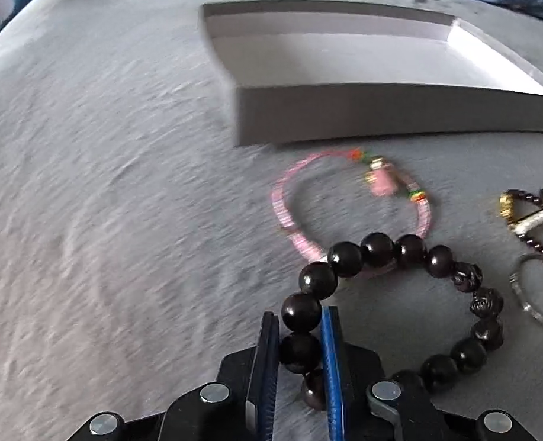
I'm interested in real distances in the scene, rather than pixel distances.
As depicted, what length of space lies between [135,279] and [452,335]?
12.9cm

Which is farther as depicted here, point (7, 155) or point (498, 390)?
point (7, 155)

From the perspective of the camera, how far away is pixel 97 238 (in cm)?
15.2

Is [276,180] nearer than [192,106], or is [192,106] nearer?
[276,180]

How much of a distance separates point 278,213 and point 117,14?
0.366 m

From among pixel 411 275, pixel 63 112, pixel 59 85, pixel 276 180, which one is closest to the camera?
pixel 411 275

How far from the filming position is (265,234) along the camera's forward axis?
158 mm

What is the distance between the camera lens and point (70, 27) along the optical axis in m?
0.331

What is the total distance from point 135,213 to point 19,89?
197 millimetres

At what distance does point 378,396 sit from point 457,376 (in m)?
0.060

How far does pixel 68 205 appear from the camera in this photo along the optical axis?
0.164 meters

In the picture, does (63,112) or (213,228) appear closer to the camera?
(213,228)

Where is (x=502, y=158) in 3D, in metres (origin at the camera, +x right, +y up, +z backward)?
(0.154, 0.043, -0.208)

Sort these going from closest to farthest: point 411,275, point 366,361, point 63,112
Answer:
point 366,361 < point 411,275 < point 63,112

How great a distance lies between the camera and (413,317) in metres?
0.133

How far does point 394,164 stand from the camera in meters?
0.194

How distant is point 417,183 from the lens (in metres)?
0.185

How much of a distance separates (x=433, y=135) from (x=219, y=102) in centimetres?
14.0

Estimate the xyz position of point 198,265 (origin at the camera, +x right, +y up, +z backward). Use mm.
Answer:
(-30, -18, -146)

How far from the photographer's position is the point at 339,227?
0.535ft

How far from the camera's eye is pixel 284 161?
0.629ft

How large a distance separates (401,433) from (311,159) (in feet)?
0.499

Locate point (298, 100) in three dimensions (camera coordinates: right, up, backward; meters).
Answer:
(0.013, 0.061, -0.177)
